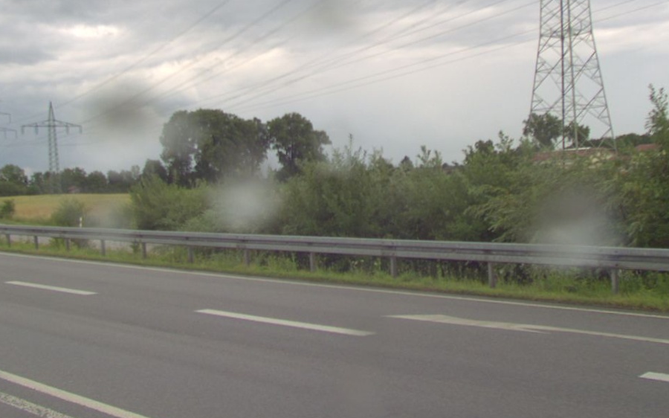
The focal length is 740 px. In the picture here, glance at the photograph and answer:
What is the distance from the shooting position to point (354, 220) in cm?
2028

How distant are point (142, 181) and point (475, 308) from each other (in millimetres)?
44500

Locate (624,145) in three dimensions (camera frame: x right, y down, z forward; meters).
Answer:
(6.75, -1.43, 17.57)

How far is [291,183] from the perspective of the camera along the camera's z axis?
25120 millimetres

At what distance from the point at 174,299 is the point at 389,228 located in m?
10.6

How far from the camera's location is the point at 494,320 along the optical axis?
31.2ft

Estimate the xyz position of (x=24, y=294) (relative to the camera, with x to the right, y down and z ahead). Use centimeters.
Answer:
(-533, 144, 1255)

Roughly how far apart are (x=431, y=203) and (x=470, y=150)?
5.68 ft

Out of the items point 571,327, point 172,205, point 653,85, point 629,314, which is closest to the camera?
point 571,327

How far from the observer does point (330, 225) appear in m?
20.8

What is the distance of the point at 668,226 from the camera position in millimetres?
14763

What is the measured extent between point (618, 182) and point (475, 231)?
13.4 feet

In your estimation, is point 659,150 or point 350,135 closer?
point 659,150

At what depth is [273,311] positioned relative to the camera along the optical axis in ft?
34.7

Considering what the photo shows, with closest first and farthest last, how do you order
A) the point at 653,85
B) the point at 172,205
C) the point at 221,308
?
the point at 221,308 → the point at 653,85 → the point at 172,205

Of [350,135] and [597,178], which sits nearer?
[597,178]

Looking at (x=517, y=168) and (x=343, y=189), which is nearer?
(x=517, y=168)

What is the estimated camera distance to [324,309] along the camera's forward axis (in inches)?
418

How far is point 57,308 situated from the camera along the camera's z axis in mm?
10739

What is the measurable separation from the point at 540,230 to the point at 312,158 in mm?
8800

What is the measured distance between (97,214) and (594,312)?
62335 mm

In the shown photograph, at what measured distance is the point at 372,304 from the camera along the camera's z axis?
36.0ft

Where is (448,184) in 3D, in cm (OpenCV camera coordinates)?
(292, -60, 1918)
